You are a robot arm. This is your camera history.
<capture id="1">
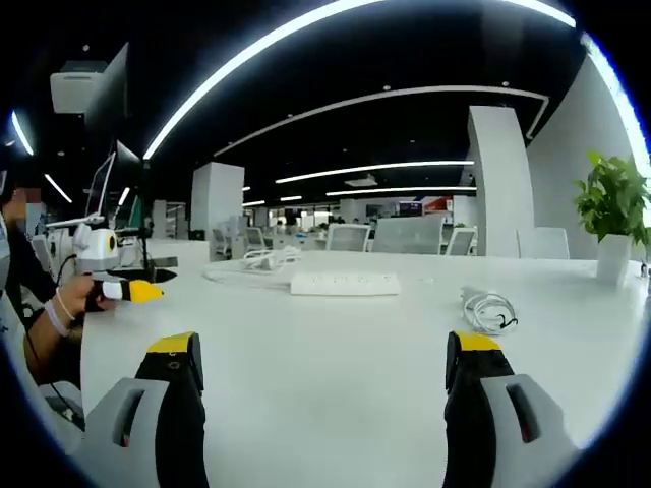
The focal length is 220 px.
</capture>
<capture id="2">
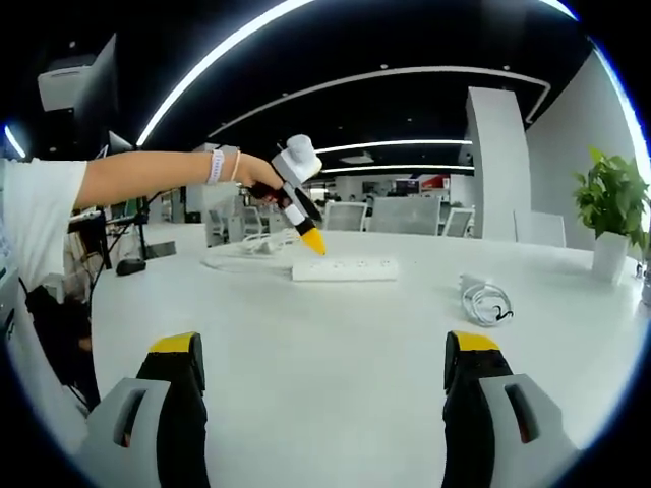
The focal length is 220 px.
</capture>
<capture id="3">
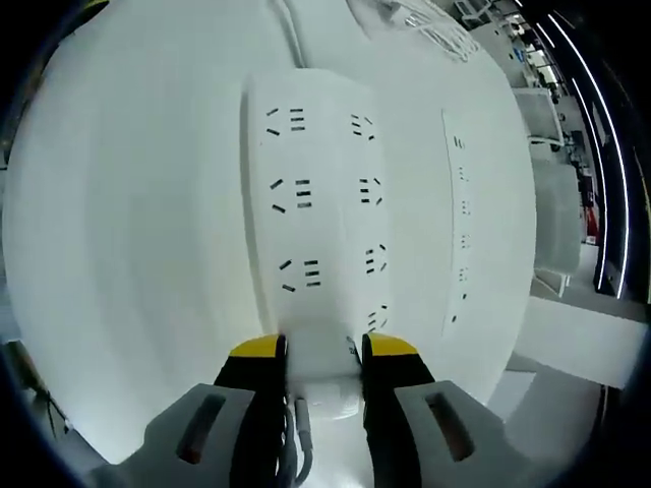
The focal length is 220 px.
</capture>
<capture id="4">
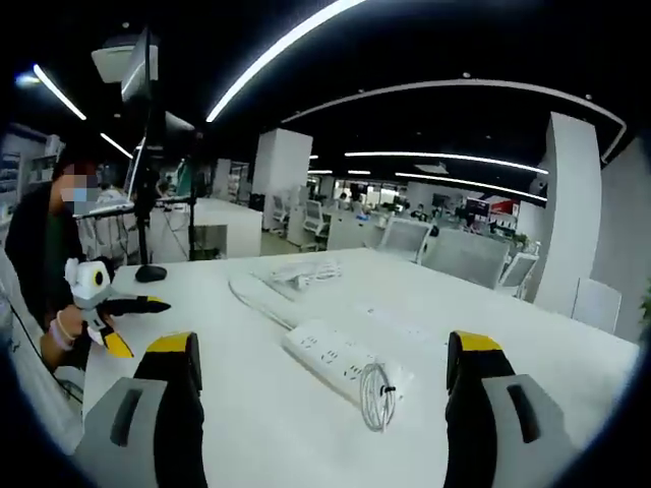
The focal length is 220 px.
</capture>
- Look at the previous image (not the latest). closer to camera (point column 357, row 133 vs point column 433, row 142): Point column 357, row 133
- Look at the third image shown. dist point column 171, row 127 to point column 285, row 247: 0.1 m
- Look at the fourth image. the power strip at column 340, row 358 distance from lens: 0.3 m
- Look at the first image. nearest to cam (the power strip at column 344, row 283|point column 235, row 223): The power strip at column 344, row 283
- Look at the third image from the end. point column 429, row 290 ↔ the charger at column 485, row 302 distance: 0.1 m
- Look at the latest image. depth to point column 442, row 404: 0.2 m
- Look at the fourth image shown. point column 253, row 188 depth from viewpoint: 5.0 m
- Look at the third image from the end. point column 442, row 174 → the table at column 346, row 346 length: 5.1 m
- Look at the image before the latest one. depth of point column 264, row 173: 0.1 m
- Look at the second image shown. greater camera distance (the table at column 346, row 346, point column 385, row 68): Point column 385, row 68
